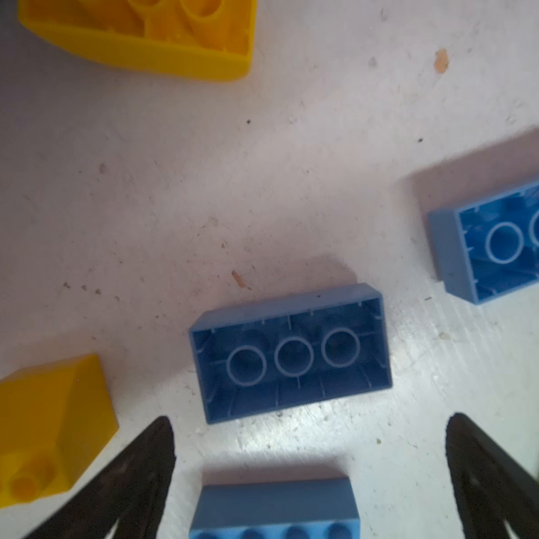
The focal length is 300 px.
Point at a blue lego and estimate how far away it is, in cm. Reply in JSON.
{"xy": [298, 510], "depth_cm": 11.7}
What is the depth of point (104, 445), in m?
0.11
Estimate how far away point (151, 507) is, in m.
0.08
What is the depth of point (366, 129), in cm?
11.5
